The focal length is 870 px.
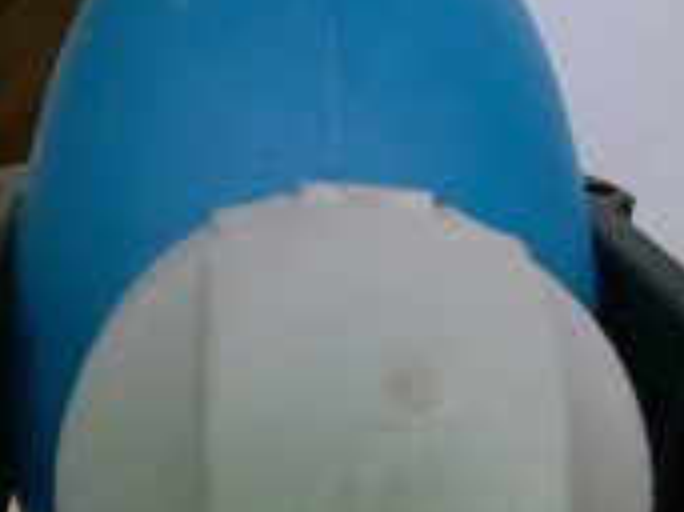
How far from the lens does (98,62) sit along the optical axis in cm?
8.6

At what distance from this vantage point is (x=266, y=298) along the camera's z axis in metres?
0.062

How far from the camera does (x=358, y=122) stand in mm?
80

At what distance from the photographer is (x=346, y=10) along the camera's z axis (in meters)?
0.085

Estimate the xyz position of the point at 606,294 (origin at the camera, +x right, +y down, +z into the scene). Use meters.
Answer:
(0.028, 0.004, 0.099)

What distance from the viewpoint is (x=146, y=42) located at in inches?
3.33

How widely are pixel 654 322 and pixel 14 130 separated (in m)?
0.398

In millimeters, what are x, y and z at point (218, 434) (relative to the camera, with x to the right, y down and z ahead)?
(-8, 12, 57)

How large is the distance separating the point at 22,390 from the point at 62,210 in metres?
0.019

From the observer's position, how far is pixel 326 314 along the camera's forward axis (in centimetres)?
6.2

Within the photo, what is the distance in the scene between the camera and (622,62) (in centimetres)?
44.8

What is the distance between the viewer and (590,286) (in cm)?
9.6

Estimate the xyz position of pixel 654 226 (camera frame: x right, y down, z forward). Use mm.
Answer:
(152, -16, 459)

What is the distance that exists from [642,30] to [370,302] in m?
0.426

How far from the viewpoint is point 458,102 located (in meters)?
0.086

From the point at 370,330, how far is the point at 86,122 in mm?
40
